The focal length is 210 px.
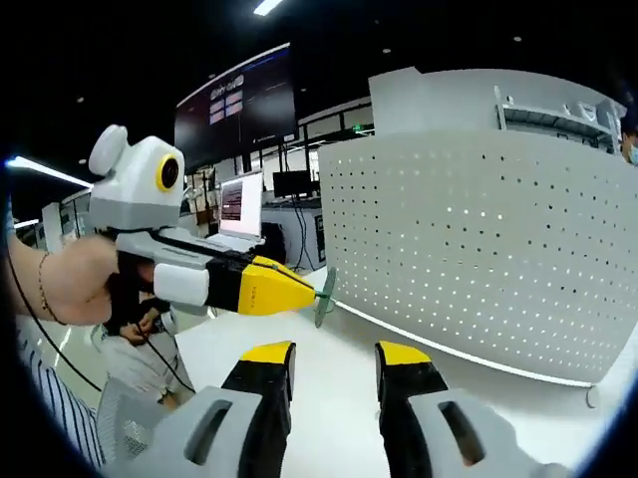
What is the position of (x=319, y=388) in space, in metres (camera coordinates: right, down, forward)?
(-0.018, 0.230, 0.279)

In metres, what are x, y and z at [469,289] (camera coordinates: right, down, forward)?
(0.211, 0.069, 0.269)

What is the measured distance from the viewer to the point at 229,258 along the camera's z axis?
12.6 cm

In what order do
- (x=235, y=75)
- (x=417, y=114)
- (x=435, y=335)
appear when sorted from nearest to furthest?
1. (x=435, y=335)
2. (x=235, y=75)
3. (x=417, y=114)

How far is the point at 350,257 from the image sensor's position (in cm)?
43.5

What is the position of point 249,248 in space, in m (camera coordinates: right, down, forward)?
(-0.258, 0.013, 0.634)

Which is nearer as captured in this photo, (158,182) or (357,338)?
(158,182)

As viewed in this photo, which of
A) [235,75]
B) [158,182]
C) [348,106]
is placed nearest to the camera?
[158,182]

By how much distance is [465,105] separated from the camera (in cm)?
179.2

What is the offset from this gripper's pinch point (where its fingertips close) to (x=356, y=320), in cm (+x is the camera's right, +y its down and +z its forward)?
(4.5, 11.4, 32.0)

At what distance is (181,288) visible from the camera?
86 millimetres

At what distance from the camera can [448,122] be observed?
2034mm

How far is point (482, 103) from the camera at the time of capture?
162.2cm

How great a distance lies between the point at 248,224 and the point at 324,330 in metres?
0.47

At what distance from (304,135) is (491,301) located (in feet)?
16.34

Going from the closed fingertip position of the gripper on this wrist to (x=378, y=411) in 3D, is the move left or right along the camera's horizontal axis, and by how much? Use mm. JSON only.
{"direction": "right", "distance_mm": 57}

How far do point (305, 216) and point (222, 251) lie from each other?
2.26 metres

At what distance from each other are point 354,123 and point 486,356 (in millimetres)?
4144

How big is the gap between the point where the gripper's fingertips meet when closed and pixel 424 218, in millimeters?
234

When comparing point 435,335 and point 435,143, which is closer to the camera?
point 435,143

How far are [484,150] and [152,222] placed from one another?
0.35 m

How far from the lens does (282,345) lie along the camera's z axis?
95mm

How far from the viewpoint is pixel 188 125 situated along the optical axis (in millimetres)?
603

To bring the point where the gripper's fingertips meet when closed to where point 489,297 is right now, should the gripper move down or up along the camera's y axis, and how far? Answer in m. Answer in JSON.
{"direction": "down", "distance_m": 0.024}

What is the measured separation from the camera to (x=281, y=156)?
15.794 feet

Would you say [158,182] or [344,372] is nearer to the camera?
[158,182]

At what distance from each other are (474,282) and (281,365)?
299 mm
